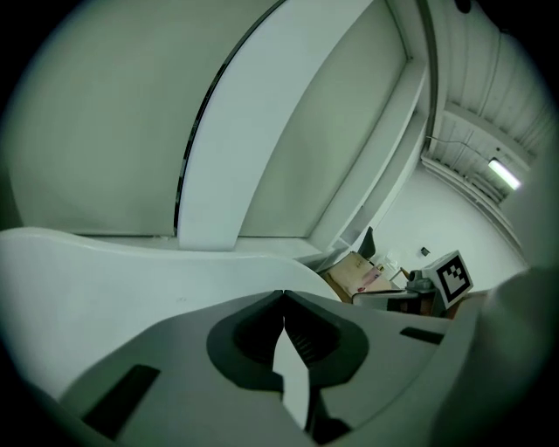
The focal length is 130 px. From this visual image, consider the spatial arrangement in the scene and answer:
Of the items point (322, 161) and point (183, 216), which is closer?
point (183, 216)

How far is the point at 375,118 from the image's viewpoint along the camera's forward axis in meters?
0.753

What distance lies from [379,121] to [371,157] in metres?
0.352

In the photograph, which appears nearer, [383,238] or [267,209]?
[267,209]

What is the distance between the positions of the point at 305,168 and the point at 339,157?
12.47 inches

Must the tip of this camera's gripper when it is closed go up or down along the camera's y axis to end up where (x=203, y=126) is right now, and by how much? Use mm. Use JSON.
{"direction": "up", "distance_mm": 281}

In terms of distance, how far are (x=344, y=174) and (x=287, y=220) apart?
60.4cm

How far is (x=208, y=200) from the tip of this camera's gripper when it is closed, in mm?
354

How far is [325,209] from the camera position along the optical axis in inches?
44.59

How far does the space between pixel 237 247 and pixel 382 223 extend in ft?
10.316

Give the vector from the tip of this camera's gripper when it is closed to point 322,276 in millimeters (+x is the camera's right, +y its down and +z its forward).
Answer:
(221, 230, 578)

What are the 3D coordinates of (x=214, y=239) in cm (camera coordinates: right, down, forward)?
(-24.6, 5.3, 45.5)

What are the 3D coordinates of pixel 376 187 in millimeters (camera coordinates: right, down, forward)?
(1286, -518, 1542)

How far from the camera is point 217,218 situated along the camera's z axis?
0.413 m

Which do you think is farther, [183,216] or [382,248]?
[382,248]

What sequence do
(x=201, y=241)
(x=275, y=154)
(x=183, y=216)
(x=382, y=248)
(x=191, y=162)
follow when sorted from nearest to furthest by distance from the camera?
(x=191, y=162), (x=183, y=216), (x=201, y=241), (x=275, y=154), (x=382, y=248)

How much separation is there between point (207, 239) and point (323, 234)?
96.4 cm

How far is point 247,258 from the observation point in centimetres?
52.4

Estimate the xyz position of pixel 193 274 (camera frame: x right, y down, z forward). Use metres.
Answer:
(-0.276, 0.156, 0.358)

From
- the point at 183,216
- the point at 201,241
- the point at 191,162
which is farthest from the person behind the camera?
the point at 201,241

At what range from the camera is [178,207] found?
451 millimetres

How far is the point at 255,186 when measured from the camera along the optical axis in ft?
1.395

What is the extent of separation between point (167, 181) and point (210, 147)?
25.8 centimetres

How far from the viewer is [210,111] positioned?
0.728 feet

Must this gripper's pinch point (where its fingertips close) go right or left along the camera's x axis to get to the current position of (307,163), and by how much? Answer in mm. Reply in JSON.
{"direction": "right", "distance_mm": 145}

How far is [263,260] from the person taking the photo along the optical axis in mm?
578

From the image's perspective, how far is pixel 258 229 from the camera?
0.816 meters
